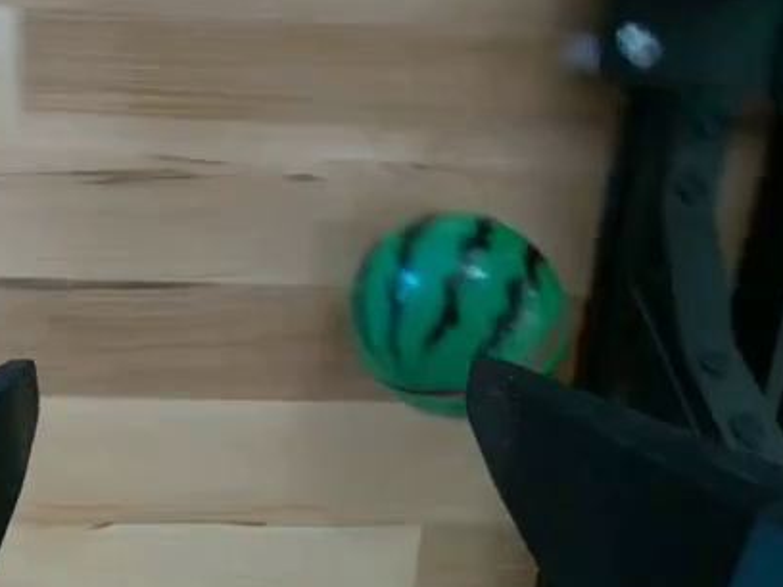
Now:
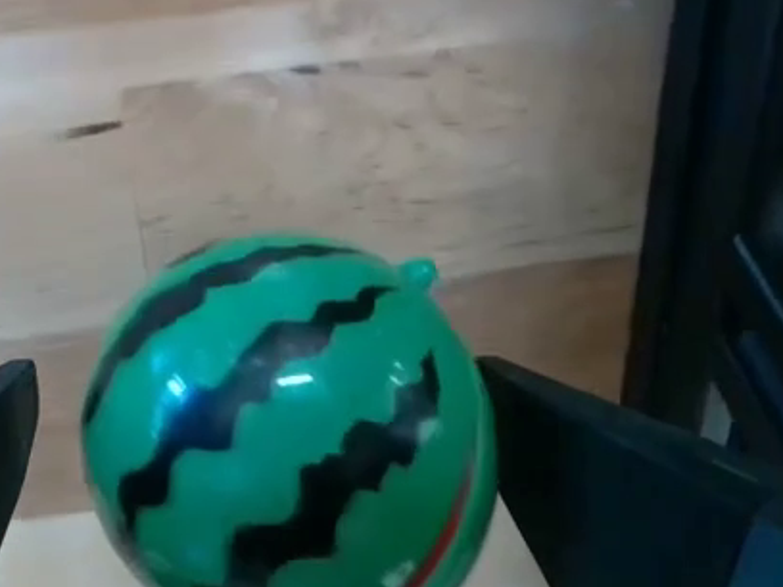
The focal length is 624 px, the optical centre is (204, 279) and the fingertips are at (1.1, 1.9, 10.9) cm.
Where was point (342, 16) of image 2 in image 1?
[440, 141]
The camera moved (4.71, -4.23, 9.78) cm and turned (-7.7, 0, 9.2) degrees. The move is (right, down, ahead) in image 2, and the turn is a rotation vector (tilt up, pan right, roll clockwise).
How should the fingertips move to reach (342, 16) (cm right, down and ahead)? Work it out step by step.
Same point in image 1: (440, 141)
Lens distortion: small
Without the rotation = (440, 141) rotated by (7.7, 0, -9.2) degrees = (417, 12)
Disparity in x = 417 - 342 = 75 px
Pixels from centre = 417 - 204 = 213 px
Depth = (focal length * move right - pixels from centre * move ahead) / disparity = (624 * 4.71 - 213 * 9.78) / 75 = (2939.04 - 2083.14) / 75 = 855.9 / 75 = 11.4 cm
Right of the camera = (x - centre x) * depth / focal length = (342 - 204) * 11.4 / 624 = 2.5 cm
Down from the camera = (y - centre y) * depth / focal length = (16 - 279) * 11.4 / 624 = -4.8 cm
Offset = (right, down, depth) - fingertips = (2.5, -4.8, 11.4) - (1.1, 1.9, 10.9) = (1.4, -6.7, 0.5) cm
Between the fingers? no
